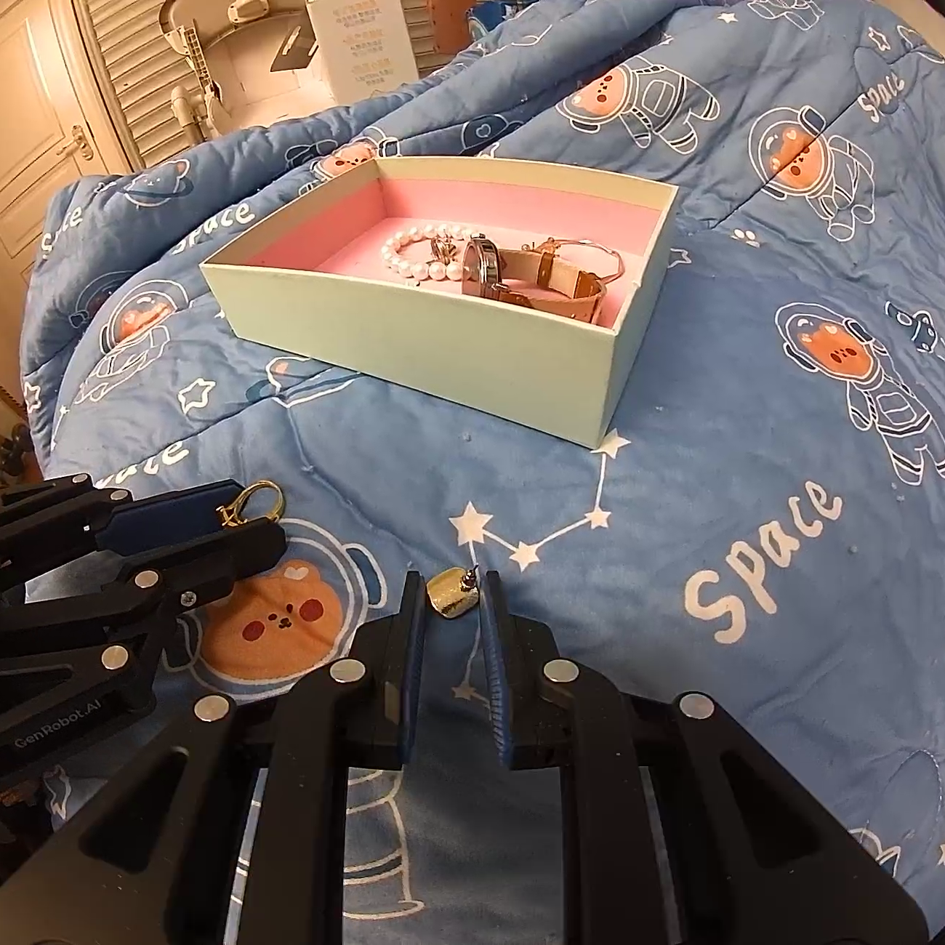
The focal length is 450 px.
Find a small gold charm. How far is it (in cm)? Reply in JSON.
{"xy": [452, 592], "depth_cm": 11.9}
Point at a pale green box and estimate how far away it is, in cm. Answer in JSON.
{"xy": [501, 359], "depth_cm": 13.7}
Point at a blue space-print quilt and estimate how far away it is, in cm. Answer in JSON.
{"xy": [796, 526], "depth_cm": 11.1}
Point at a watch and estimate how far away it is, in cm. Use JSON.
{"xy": [488, 264], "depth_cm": 16.0}
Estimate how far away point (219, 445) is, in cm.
17.1
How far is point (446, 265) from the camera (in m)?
0.222
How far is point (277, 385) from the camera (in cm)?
19.0
